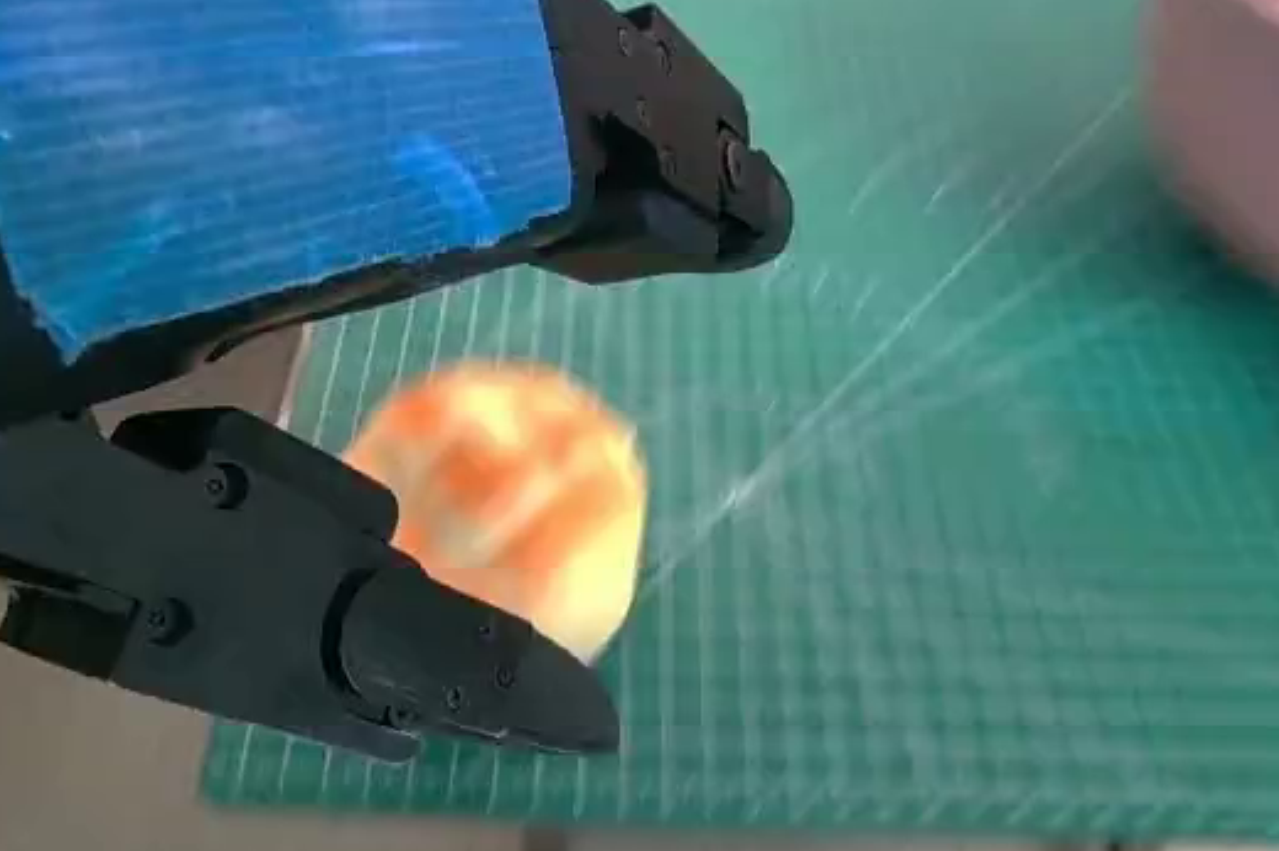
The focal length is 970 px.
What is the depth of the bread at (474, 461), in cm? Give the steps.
True span: about 6.5 cm
Edges: (379, 408), (639, 553)
Span in the image = sqrt((639 - 379)^2 + (553 - 408)^2) = 298 px
Depth = focal length * true span / span in the image = 970 * 6.5 / 298 = 21.2 cm
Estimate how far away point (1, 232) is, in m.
0.050
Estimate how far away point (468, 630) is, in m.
0.104
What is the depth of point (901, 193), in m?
0.310
